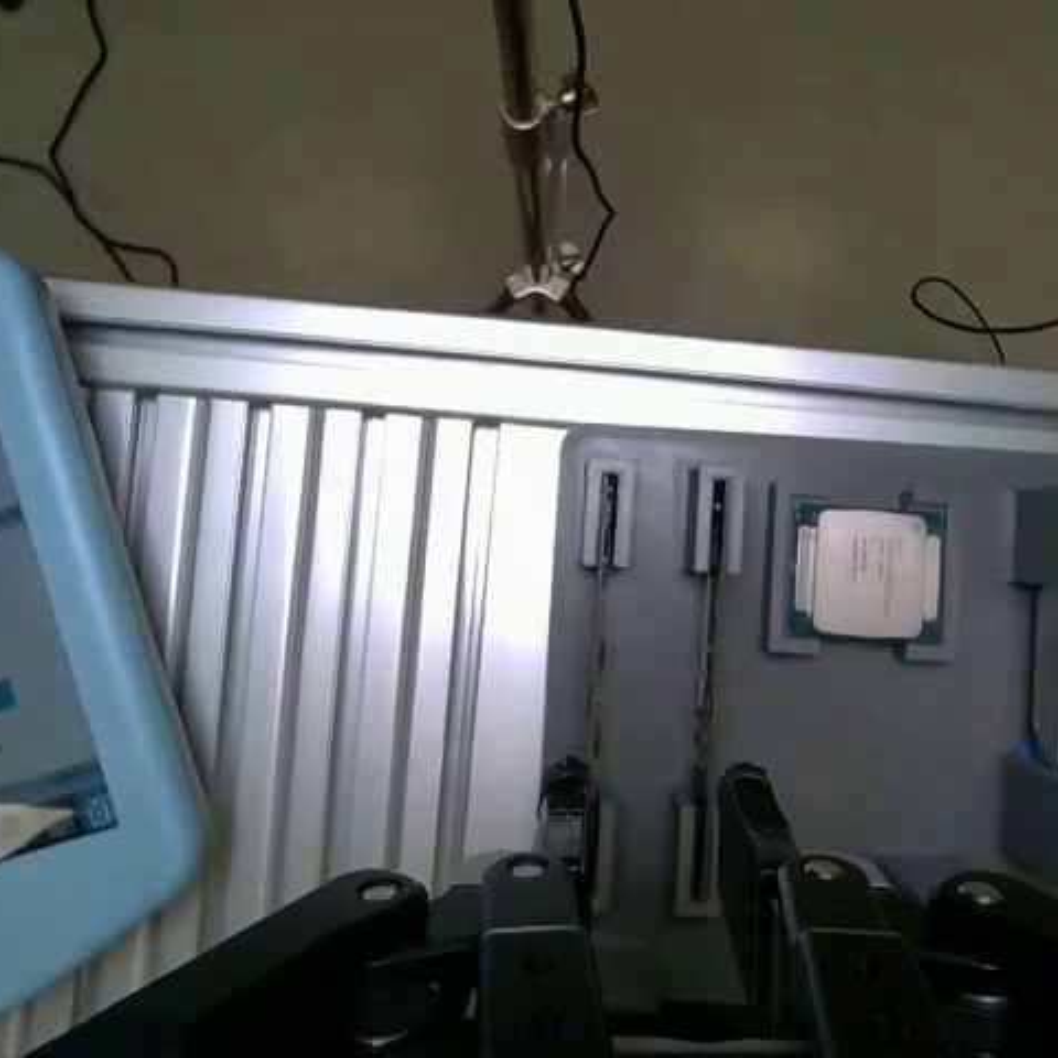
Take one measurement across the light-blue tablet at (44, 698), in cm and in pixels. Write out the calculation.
Real size ~ 21.6 cm
Endpoints: (44, 285), (44, 988)
Size in the image = 988 - 285 = 703 px
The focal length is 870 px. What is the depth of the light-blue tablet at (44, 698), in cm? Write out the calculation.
Distance = focal length * real size / size in the image = 870 * 21.6 / 703 = 26.7 cm
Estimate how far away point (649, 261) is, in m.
1.140
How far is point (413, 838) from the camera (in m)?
0.302
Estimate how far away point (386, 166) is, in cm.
112.4
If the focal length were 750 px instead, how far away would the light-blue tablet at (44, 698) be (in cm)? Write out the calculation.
Distance = focal length * real size / size in the image = 750 * 21.6 / 703 = 23.0 cm
